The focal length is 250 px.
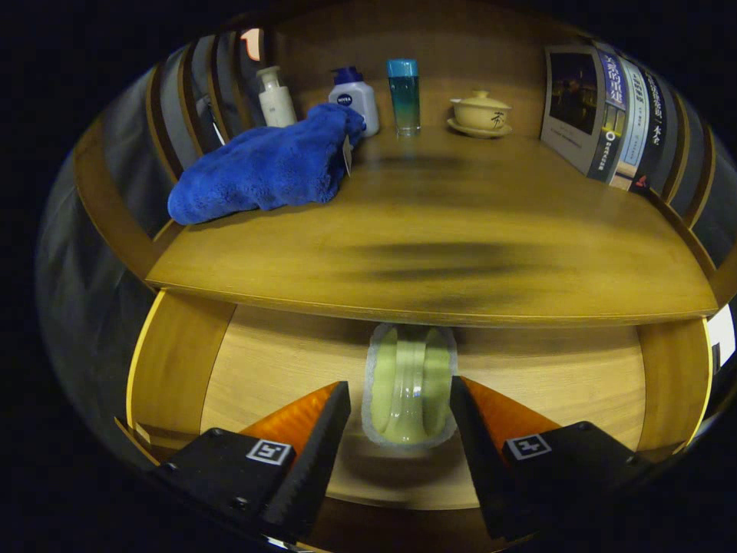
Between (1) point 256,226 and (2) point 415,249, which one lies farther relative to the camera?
(1) point 256,226

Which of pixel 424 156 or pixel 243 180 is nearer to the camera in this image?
pixel 243 180

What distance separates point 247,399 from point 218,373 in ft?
0.164

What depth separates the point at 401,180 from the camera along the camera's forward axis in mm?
185

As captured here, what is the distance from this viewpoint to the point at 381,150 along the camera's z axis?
24.6 centimetres

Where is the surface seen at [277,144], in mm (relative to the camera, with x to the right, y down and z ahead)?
(-79, -122, 165)

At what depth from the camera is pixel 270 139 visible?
180 mm

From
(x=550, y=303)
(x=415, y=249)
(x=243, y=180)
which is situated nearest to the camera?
(x=550, y=303)

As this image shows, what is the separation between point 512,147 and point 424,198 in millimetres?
182

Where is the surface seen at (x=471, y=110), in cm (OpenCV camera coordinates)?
(12.3, -24.9, 22.6)

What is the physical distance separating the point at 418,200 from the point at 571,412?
236mm

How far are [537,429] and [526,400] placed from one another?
10.6 centimetres

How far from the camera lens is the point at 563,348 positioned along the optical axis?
6.16 inches

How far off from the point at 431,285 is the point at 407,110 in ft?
1.005

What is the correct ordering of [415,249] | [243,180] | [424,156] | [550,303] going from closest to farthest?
[550,303] < [415,249] < [243,180] < [424,156]

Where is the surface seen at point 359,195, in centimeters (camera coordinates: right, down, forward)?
(-0.8, -7.1, 18.0)

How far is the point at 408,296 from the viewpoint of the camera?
112 mm

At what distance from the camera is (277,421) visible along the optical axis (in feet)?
0.291

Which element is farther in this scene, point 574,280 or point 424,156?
point 424,156

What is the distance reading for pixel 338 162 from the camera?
0.623ft

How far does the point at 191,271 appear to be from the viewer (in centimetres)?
16.4

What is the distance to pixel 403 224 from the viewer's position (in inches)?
5.75

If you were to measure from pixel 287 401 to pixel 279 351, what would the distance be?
5.5 centimetres
